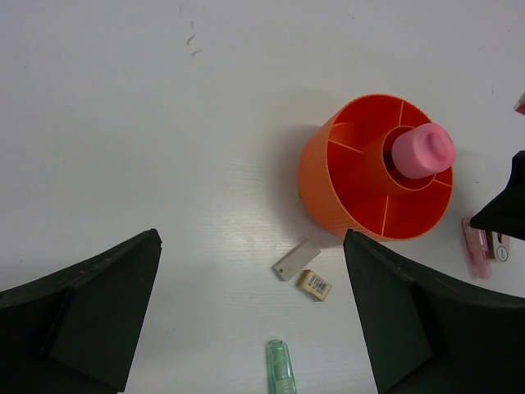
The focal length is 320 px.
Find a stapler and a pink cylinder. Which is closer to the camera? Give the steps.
Stapler: at (480, 247), depth ≈ 42.5 cm
Pink cylinder: at (422, 149), depth ≈ 25.7 cm
Comparison: 25.7 < 42.5
Closer to the camera: pink cylinder
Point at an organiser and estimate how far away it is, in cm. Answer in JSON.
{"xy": [361, 176], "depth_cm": 30.6}
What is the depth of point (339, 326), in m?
0.366
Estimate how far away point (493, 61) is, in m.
0.524
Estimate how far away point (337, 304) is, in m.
0.371
